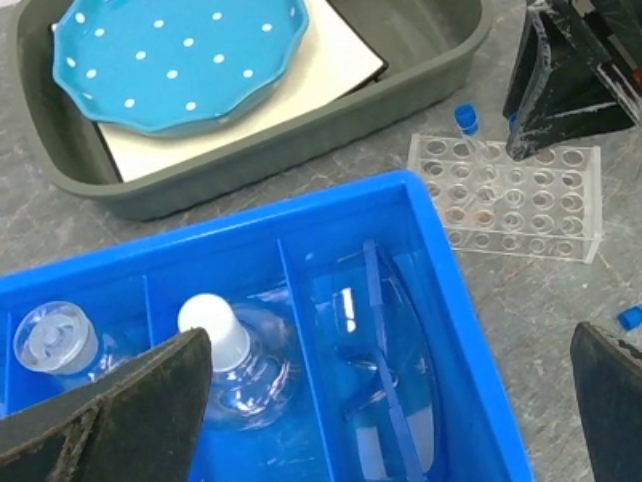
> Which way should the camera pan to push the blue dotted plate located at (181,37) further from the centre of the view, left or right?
Right
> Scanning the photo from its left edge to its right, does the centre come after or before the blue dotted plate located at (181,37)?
After
